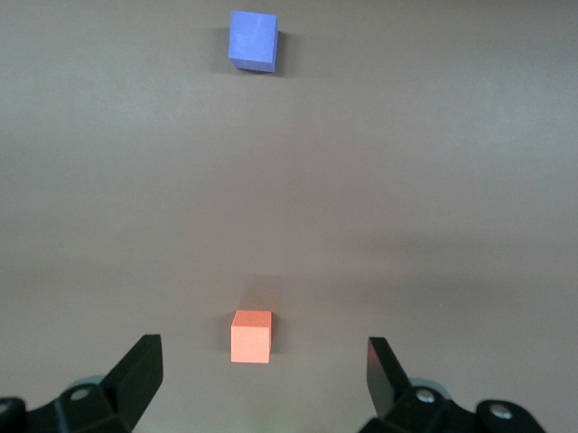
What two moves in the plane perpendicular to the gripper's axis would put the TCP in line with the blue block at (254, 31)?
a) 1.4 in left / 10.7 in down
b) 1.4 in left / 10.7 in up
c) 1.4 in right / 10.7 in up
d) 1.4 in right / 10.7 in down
b
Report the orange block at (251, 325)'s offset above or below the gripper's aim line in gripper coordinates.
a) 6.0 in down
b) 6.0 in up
a
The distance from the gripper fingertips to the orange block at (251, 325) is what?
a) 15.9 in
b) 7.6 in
a
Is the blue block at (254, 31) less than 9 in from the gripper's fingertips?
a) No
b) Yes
a
